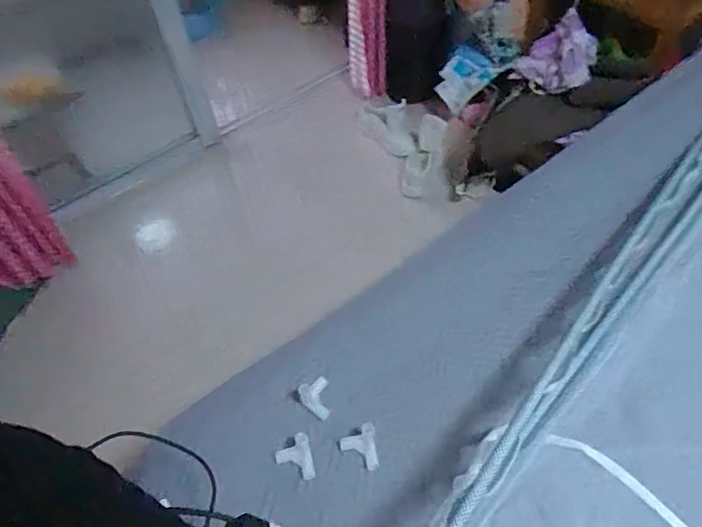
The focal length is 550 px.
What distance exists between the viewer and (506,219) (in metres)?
1.133

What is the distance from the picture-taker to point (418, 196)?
6.136 ft

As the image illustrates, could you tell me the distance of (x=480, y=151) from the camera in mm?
1801

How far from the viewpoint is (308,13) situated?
8.123ft

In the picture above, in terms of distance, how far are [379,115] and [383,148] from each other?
0.153m

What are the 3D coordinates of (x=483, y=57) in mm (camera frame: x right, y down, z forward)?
(466, -723, 1947)

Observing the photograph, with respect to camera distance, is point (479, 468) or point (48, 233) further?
point (48, 233)

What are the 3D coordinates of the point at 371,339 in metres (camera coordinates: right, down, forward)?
(0.036, 0.135, 0.981)

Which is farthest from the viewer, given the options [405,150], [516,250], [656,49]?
[405,150]

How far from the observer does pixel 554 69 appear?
5.303 feet

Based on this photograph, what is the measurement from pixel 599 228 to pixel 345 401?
599 millimetres

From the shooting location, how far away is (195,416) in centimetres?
89.3

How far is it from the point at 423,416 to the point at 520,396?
15.7 centimetres

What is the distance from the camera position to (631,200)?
111.2 centimetres

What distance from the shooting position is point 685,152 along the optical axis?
117.1 centimetres

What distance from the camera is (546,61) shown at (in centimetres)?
165.1

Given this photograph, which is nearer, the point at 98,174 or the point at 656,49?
the point at 656,49

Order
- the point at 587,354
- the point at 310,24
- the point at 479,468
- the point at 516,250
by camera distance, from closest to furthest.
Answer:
the point at 479,468 → the point at 587,354 → the point at 516,250 → the point at 310,24

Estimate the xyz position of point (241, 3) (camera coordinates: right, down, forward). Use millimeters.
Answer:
(-499, -1177, 2512)

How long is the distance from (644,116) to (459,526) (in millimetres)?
1050

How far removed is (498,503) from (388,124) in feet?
5.077

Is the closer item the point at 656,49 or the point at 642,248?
the point at 642,248

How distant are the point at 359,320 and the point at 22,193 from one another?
118.5cm
